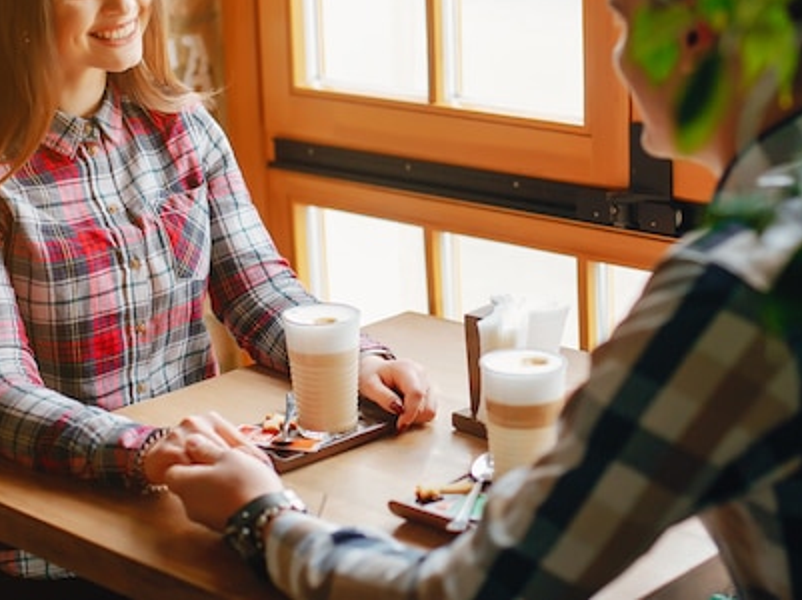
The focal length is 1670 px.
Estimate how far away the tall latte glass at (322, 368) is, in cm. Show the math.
Opposite edges: (320, 302), (327, 433)
True size: about 14.4 cm
Size in pixels = sqrt((327 - 320)^2 + (433 - 302)^2) = 131 px
Distance = focal length * true size / size in pixels = 1670 * 14.4 / 131 = 183.6 cm
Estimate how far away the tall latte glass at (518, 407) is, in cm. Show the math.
Opposite edges: (500, 350), (500, 479)
True size: about 12.8 cm
Size in pixels = 479 - 350 = 129 px
Distance = focal length * true size / size in pixels = 1670 * 12.8 / 129 = 165.7 cm
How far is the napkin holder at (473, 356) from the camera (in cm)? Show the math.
Opposite edges: (473, 310), (469, 435)
True size: about 13.9 cm
Size in pixels = sqrt((473 - 469)^2 + (435 - 310)^2) = 125 px
Distance = focal length * true size / size in pixels = 1670 * 13.9 / 125 = 185.7 cm
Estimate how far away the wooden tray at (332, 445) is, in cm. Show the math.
Opposite edges: (269, 457), (390, 413)
True size: about 14.0 cm
Size in pixels = sqrt((390 - 269)^2 + (457 - 413)^2) = 129 px
Distance = focal length * true size / size in pixels = 1670 * 14.0 / 129 = 181.2 cm
